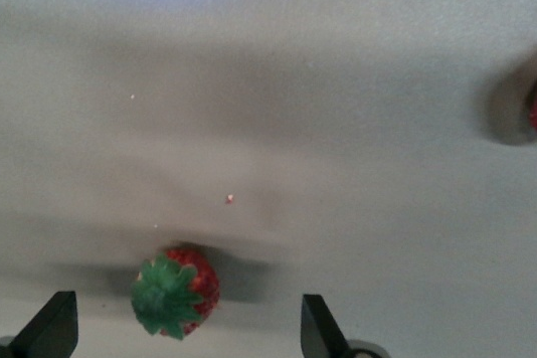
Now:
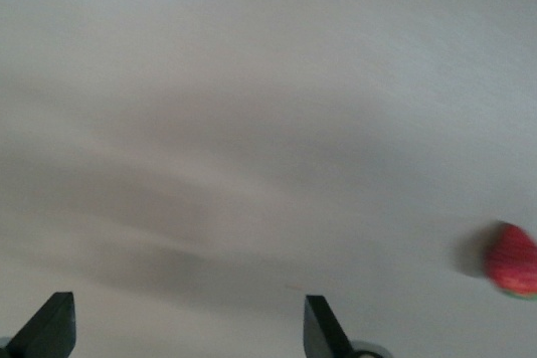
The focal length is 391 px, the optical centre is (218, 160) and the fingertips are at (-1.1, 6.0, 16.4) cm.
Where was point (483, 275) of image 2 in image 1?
[531, 139]
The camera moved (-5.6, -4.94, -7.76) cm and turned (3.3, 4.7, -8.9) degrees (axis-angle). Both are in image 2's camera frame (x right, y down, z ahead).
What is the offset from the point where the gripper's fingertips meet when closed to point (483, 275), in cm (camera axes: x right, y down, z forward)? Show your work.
In image 1: (531, 139)
Lens distortion: small
With the camera's turn undone = (531, 139) rotated by (-3.3, -4.7, 8.9) degrees = (480, 206)
Parallax in y = 206 - 275 = -69 px
Pixels from centre = 206 - 160 = 46 px
Depth = (focal length * move down - pixels from centre * move ahead) / parallax = (391 * (-4.94) - 46 * (-7.76)) / (-69) = (-1931.54 - (-356.96)) / (-69) = -1574.58 / (-69) = 22.8 cm
Right of the camera: about 15.7 cm
Down from the camera: about 6.8 cm
Offset = (right, down, depth) - fingertips = (15.7, 6.8, 22.8) - (-1.1, 6.0, 16.4) = (16.8, 0.8, 6.4) cm
Between the fingers? no
